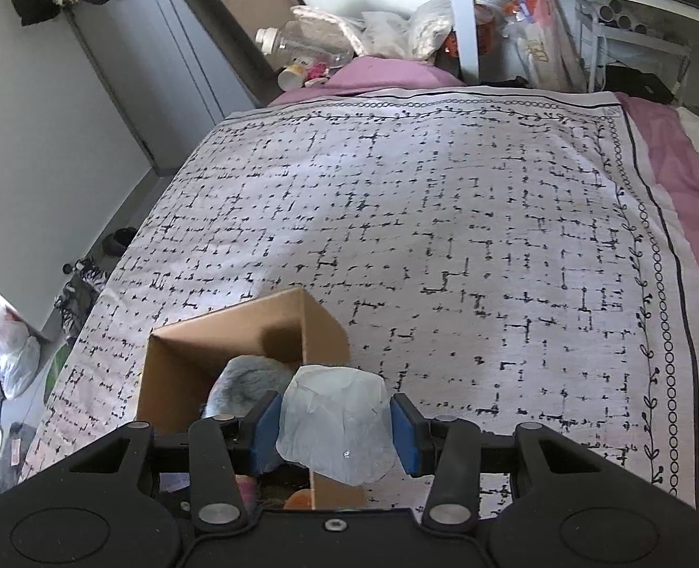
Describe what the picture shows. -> A black gripper with blue pads holds a crumpled whitish object in front of an open cardboard box on a bed with a white and black patterned cover, with bags and bottles in the background.
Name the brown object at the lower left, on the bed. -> An open cardboard box
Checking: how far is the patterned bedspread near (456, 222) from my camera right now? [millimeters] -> 405 mm
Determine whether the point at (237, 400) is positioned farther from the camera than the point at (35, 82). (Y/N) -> N
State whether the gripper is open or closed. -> Partly open, holding something
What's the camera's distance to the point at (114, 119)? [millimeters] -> 1360 mm
